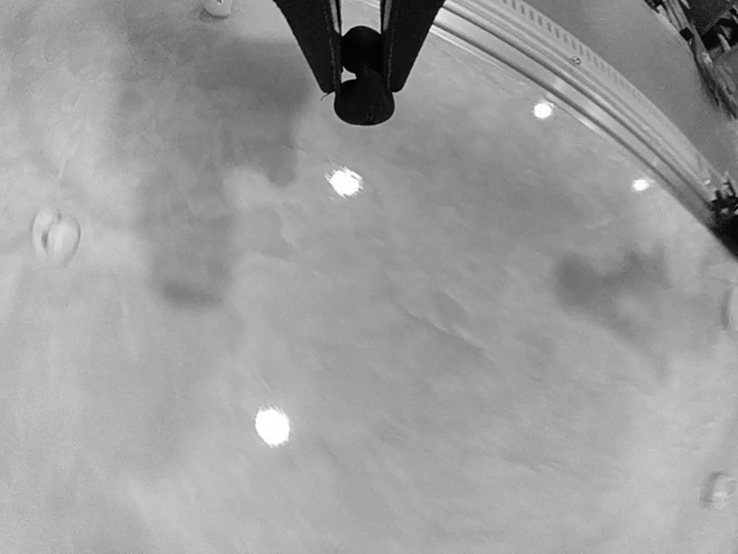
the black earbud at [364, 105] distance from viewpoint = 96 mm.
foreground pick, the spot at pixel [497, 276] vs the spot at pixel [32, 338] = The spot at pixel [32, 338].
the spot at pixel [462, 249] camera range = 223 mm.
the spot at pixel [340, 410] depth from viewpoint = 184 mm.
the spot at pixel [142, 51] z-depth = 180 mm.
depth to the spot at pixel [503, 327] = 223 mm.
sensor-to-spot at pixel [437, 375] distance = 204 mm.
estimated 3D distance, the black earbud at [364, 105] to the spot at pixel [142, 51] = 181 mm.
